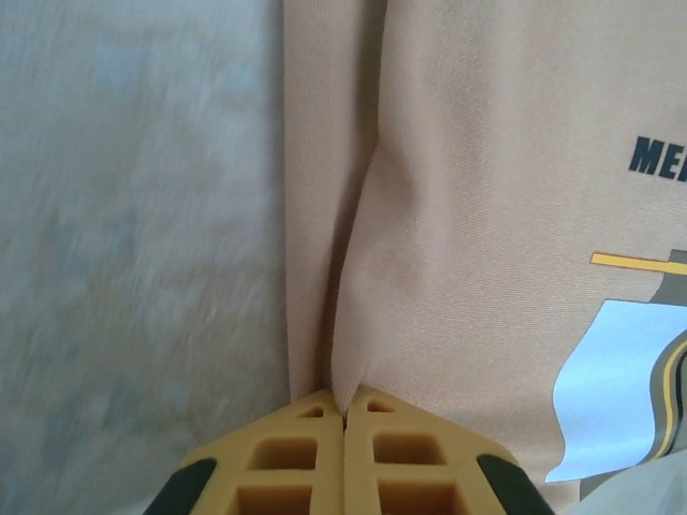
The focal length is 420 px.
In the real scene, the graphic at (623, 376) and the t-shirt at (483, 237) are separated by 7 cm, point to point.
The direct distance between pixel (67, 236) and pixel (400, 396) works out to 8 cm.
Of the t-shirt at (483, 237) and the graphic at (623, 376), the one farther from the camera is the graphic.
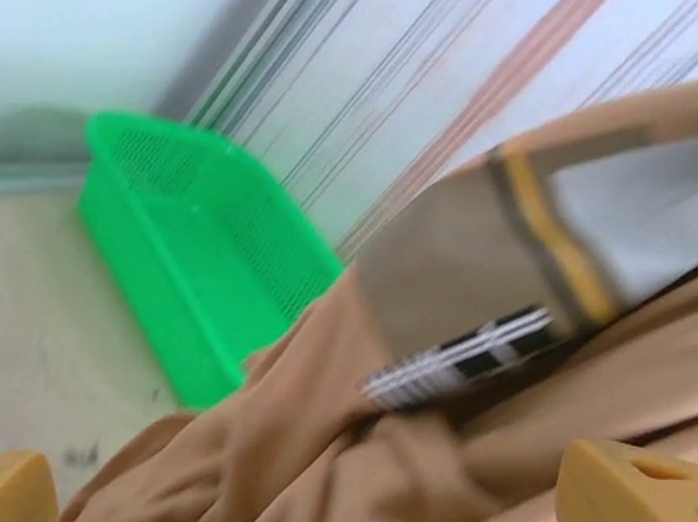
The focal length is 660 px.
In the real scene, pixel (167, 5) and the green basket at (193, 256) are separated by 29 cm, point to point.
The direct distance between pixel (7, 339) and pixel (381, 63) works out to 49 cm.
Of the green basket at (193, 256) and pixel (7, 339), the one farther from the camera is the green basket at (193, 256).
